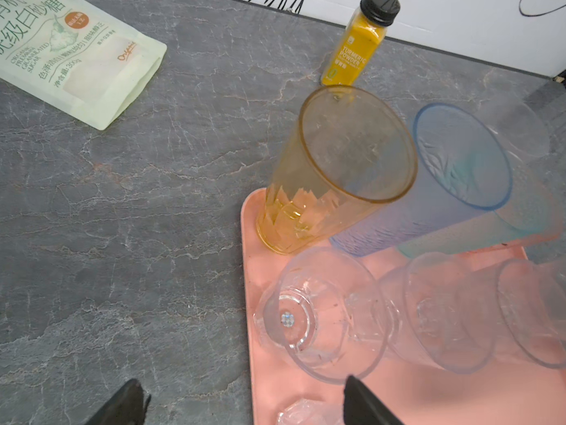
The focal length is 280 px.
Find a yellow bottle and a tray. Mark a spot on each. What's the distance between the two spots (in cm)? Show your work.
Yellow bottle: pixel (374, 16), depth ≈ 30.6 cm
Tray: pixel (500, 415), depth ≈ 28.9 cm
Difference across the image ≈ 42.2 cm
Depth difference = 30.6 − 28.9 = 1.7 cm
Straight-line distance = √(difference across the image² + depth difference²) = √(42.2² + 1.7²) = 42.2 cm
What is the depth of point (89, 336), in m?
0.228
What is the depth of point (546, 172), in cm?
45.4
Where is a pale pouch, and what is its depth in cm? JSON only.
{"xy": [38, 36], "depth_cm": 29.3}
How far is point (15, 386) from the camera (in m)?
0.206
